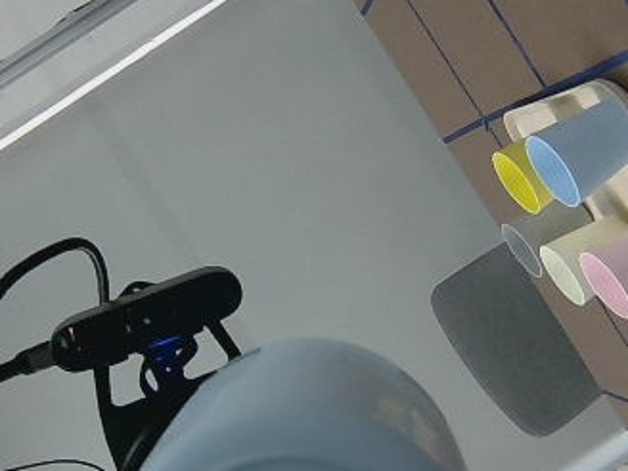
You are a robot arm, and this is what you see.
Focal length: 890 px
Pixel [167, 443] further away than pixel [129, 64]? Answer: no
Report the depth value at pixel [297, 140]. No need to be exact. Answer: 2.6 m
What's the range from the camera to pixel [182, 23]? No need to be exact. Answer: 2.5 m
